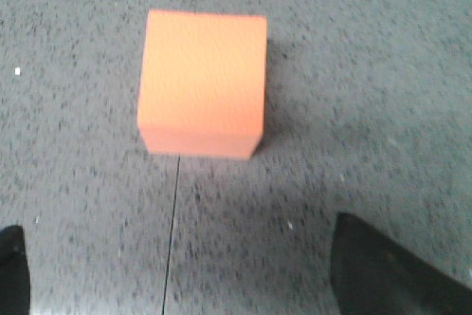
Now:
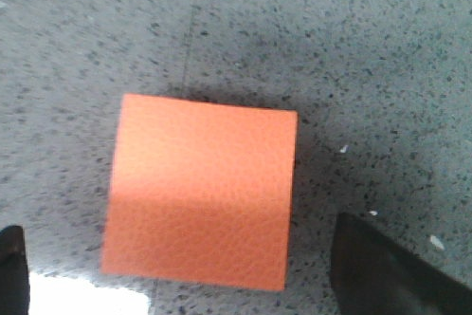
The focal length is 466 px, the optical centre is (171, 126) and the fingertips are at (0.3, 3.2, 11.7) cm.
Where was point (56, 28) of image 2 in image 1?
out of view
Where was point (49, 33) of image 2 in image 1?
[93, 2]
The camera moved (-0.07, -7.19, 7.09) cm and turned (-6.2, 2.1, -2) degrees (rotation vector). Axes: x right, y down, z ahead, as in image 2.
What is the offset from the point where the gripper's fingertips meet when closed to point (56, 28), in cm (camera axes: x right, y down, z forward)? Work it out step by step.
Same point in image 1: out of view, so can't triangulate
Depth ≈ 22.7 cm
Right of the camera = (x - centre x) * depth / focal length = (56 - 171) * 22.7 / 466 = -5.6 cm
Down from the camera = (y - centre y) * depth / focal length = (28 - 126) * 22.7 / 466 = -4.8 cm
Offset = (right, down, depth) - fingertips = (-5.6, -4.8, 22.7) - (0.3, 3.2, 11.7) = (-5.9, -8.0, 11.0) cm
Is that point where the fingertips would close? no
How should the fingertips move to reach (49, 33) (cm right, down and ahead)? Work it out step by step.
Same point in image 1: (93, 2)
Lens distortion: small
With the camera's turn undone = (93, 2) rotated by (6.2, -2.1, 2) degrees = (78, -58)
Disparity in y = -58 - 33 = -91 px
Pixels from centre = -58 - 126 = -184 px
Depth = (focal length * move down - pixels from centre * move ahead) / disparity = (466 * (-7.19) - (-184) * 7.09) / (-91) = (-3350.54 - (-1304.56)) / (-91) = -2045.98 / (-91) = 22.5 cm
Right of the camera = (x - centre x) * depth / focal length = (49 - 171) * 22.5 / 466 = -5.9 cm
Down from the camera = (y - centre y) * depth / focal length = (33 - 126) * 22.5 / 466 = -4.5 cm
Offset = (right, down, depth) - fingertips = (-5.9, -4.5, 22.5) - (0.3, 3.2, 11.7) = (-6.2, -7.7, 10.8) cm
Is that point where the fingertips would close? no
